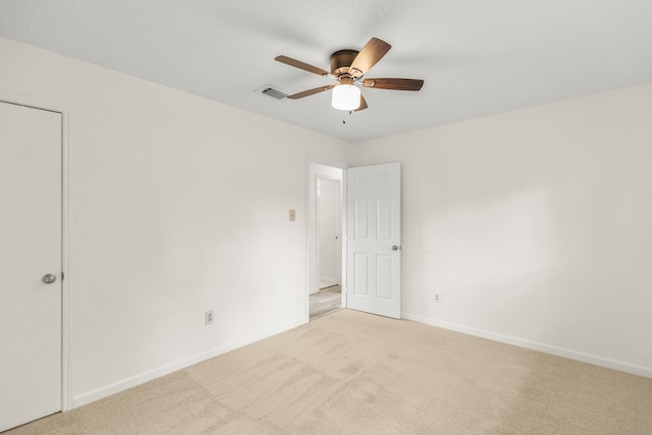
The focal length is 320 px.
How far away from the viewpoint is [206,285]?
9.89 ft

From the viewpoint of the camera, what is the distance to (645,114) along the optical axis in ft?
8.79

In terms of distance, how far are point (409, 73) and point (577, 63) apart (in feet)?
3.94

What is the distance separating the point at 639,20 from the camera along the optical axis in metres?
1.80

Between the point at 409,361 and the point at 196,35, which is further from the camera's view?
the point at 409,361

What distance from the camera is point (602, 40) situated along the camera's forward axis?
6.59 feet

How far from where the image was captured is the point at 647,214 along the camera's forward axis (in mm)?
2672

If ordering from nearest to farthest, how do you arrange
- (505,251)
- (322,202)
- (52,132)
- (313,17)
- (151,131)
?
(313,17) < (52,132) < (151,131) < (505,251) < (322,202)

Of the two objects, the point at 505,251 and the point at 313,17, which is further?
the point at 505,251

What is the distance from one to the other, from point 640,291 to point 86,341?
4.46m

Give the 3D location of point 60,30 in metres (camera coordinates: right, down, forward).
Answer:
(-1.61, -1.14, 1.93)

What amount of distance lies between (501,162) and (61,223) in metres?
4.01

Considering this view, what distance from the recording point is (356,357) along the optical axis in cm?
303

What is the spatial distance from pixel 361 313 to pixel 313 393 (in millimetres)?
2115

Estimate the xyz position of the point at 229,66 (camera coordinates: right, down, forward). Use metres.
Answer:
(-0.72, -1.13, 2.37)

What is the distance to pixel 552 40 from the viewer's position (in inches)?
79.2

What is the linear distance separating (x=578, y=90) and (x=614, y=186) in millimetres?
908

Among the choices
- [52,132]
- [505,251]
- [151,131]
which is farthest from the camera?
[505,251]

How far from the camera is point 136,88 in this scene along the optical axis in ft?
8.40

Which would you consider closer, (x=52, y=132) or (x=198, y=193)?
(x=52, y=132)

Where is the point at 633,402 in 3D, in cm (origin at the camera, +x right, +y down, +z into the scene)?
(224, 135, 230)

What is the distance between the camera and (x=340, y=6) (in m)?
1.68

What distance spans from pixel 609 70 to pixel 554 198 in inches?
45.8
